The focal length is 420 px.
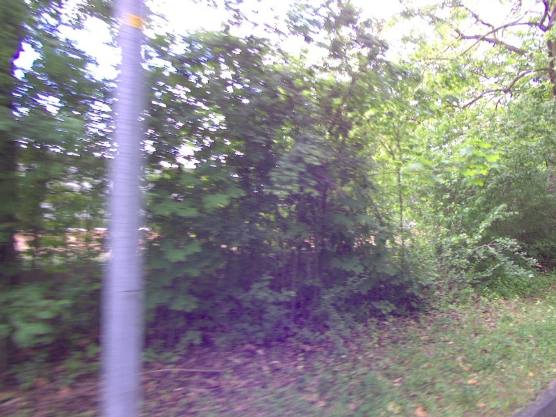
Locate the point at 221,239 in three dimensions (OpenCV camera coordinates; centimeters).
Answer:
(-50, 27, 367)

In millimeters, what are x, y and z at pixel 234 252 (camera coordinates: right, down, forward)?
(-442, 431, 4235)

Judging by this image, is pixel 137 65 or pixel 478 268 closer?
pixel 137 65

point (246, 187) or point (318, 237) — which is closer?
point (246, 187)

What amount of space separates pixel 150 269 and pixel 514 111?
6.33 metres

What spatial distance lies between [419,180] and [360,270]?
13.2 feet

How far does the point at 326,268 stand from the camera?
500 centimetres

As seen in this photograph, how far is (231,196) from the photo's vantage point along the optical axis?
4216mm

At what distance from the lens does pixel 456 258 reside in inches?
292

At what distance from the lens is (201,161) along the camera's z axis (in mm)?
3564

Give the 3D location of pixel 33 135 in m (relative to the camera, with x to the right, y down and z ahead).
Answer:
(-2.13, -0.61, 3.65)

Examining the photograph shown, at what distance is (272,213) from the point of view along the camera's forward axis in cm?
476

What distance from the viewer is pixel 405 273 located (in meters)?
5.68

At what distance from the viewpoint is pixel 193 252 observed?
337 cm

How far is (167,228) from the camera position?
3388mm

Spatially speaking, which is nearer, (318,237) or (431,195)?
(318,237)

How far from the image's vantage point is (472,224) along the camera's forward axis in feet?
23.9

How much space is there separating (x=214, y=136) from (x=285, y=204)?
1.50 metres

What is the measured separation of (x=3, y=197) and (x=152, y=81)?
190 cm

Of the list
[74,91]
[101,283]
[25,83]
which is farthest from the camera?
[101,283]

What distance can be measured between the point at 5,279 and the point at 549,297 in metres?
7.67

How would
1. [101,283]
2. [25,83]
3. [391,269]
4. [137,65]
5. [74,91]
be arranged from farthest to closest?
[391,269] > [101,283] > [74,91] > [25,83] > [137,65]

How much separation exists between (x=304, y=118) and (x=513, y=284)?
20.3 feet
